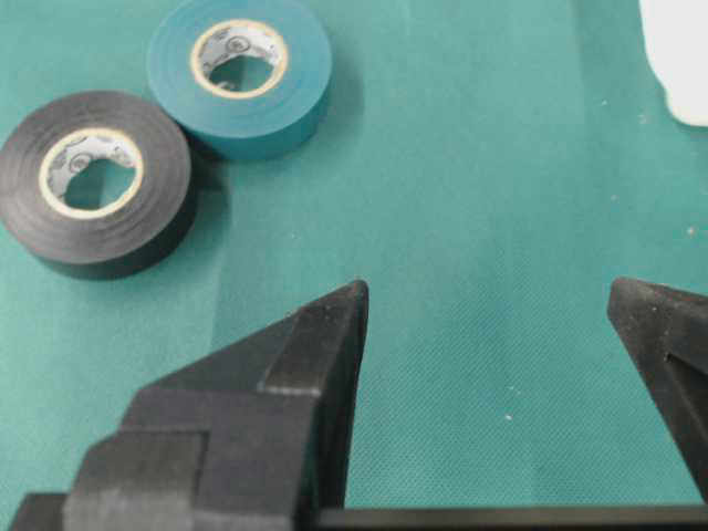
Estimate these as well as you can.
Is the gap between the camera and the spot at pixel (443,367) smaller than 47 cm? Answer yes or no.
Yes

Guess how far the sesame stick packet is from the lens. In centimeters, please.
Not found

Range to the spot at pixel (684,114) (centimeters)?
28

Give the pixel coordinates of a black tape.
(93,181)

